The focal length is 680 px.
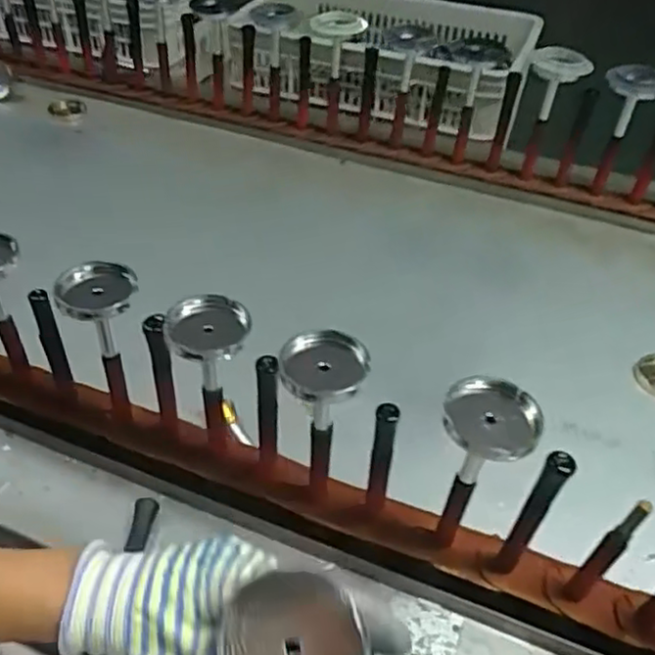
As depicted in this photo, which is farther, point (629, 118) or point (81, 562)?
point (629, 118)

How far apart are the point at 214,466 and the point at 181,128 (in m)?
0.840

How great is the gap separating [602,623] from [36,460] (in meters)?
0.510

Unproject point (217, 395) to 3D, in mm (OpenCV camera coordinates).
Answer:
(-96, 59, 585)

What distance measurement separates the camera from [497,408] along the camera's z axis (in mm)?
470

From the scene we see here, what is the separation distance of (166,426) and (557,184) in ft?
2.376

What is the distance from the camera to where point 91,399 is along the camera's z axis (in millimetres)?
659

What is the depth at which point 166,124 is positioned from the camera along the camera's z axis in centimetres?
126.1

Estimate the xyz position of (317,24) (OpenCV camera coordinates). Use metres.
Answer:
(-0.019, -0.502, 1.147)

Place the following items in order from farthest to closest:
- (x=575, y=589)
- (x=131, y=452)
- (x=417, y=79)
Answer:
(x=417, y=79)
(x=131, y=452)
(x=575, y=589)

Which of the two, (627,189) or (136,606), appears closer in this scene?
(136,606)

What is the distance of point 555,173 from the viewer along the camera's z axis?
3.454 ft

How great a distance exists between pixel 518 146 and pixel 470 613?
72.9 centimetres

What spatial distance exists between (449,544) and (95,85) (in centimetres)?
114.1

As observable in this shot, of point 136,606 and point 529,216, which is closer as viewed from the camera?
point 136,606

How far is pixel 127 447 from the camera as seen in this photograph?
62.7 cm

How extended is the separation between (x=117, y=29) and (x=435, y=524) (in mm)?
1208

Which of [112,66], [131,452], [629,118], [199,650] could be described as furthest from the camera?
[112,66]

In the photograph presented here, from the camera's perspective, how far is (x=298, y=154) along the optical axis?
3.819 ft

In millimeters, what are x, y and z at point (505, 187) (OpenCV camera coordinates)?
(276, -218, 1085)

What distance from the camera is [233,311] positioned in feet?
1.736

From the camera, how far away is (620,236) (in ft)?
3.356

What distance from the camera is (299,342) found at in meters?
0.502
